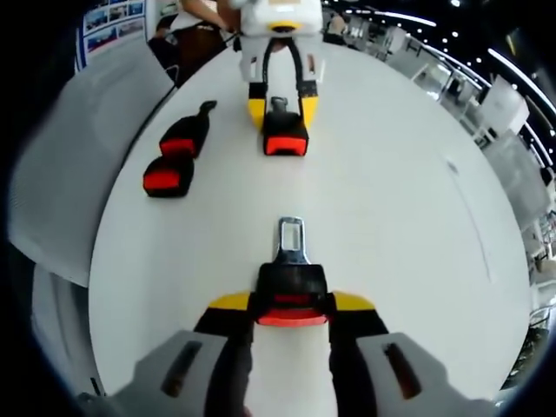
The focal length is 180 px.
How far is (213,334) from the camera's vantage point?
6.0 centimetres

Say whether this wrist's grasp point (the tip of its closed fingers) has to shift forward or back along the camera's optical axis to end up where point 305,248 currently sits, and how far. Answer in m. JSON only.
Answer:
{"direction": "forward", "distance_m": 0.027}

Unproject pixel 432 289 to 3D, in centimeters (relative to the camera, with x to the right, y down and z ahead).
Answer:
(16.6, 8.7, 14.3)

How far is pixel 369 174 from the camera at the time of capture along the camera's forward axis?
212 millimetres

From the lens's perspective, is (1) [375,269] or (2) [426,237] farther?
(2) [426,237]

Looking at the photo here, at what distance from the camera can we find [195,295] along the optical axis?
0.12 m

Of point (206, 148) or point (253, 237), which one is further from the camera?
point (206, 148)

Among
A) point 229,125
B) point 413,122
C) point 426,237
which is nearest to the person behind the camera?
point 426,237

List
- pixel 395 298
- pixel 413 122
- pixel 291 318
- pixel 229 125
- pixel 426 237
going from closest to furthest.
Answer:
pixel 291 318
pixel 395 298
pixel 426 237
pixel 229 125
pixel 413 122

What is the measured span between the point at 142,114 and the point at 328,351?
0.43m

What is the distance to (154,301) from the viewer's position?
11.5 cm

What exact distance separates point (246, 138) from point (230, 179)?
71mm

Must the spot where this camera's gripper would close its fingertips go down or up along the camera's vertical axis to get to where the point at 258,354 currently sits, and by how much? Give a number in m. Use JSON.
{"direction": "down", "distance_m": 0.047}

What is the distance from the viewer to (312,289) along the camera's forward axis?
0.11 meters

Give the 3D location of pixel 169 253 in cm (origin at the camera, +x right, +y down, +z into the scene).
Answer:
(-10.3, 3.7, 13.9)

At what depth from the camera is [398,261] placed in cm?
15.8

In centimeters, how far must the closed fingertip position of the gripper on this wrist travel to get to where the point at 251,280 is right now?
3.4

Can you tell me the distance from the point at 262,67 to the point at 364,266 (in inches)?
9.35

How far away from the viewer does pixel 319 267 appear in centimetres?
12.9

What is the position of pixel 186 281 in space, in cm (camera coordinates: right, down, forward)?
(-8.2, 5.8, 12.9)

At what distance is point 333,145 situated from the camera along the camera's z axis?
0.23 metres

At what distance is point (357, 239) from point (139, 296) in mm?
213

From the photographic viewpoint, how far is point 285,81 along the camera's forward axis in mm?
344

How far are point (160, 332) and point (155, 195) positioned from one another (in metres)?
0.13

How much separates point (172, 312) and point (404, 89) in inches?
38.12

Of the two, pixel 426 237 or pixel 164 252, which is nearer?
pixel 164 252

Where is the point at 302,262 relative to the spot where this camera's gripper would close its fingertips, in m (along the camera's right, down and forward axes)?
(0.010, -0.021, 0.017)
